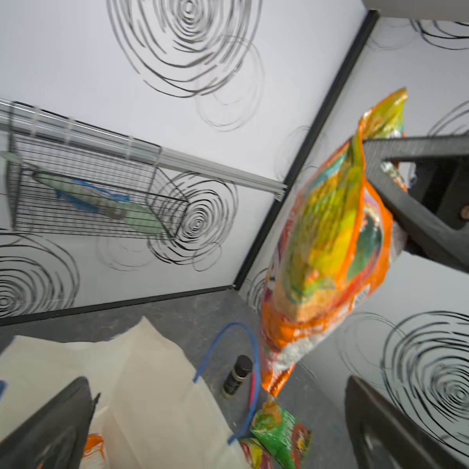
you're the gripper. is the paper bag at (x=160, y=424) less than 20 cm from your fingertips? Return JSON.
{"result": false}
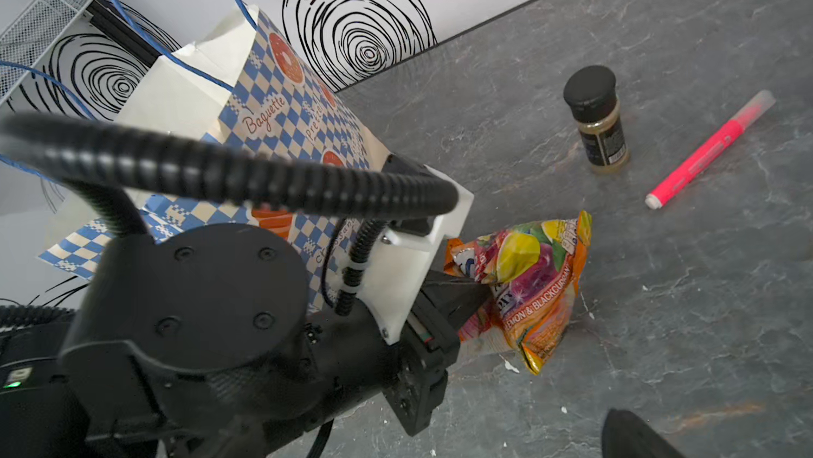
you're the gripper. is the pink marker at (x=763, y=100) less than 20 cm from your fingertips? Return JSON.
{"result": false}
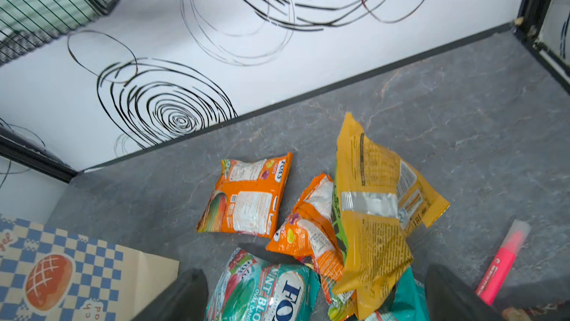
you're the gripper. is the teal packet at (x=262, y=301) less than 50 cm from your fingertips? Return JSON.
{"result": true}
